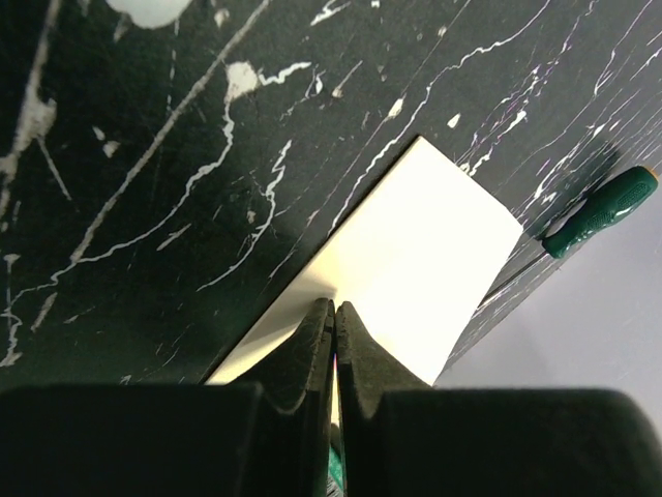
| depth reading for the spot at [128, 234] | 7.4 centimeters |
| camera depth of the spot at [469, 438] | 3.1 centimeters |
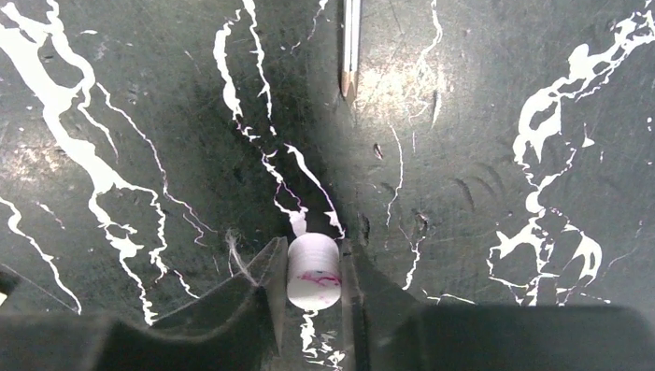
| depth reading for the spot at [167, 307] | 16.8 centimeters |
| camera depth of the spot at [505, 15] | 12.2 centimeters |
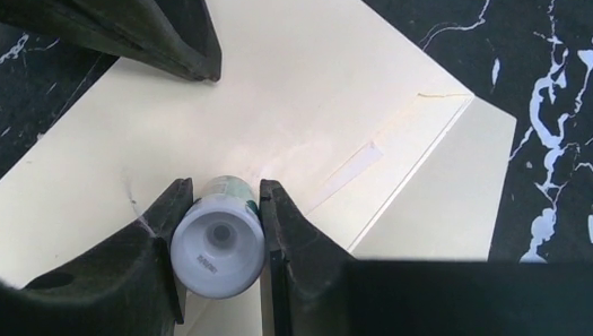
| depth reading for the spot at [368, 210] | 18.3 centimeters |
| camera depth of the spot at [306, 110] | 18.3 centimeters |
